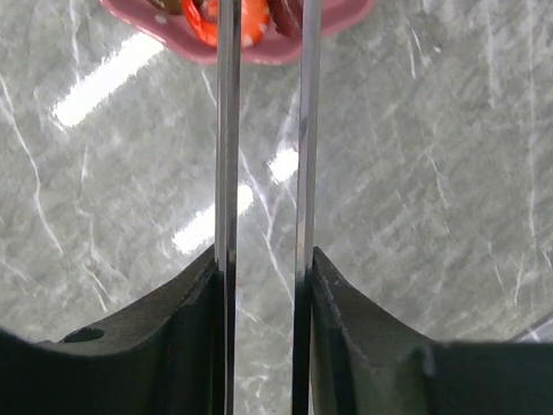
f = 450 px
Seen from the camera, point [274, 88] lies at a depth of 11.3 in.
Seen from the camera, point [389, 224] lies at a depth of 13.1 in.
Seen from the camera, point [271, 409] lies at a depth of 15.5 in.
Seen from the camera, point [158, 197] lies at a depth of 12.1 in.
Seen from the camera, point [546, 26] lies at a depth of 11.4 in.
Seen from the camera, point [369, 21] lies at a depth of 10.9 in.
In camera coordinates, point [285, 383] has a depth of 15.1 in.
